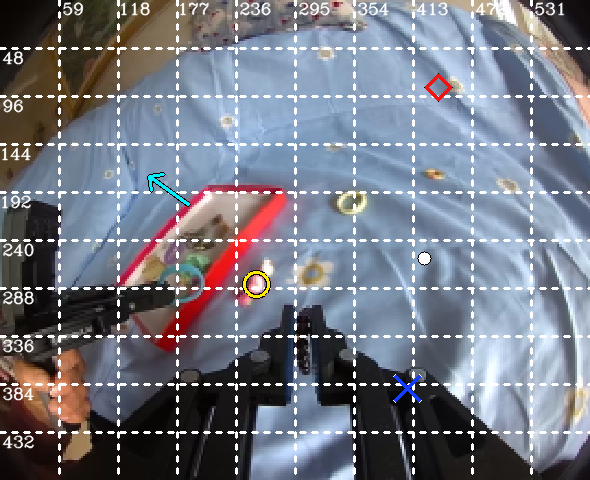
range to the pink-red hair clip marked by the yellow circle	0.240 metres.
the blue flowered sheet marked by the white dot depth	0.205 metres.
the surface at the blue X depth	0.061 metres.
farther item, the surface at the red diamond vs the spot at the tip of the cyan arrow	The spot at the tip of the cyan arrow.
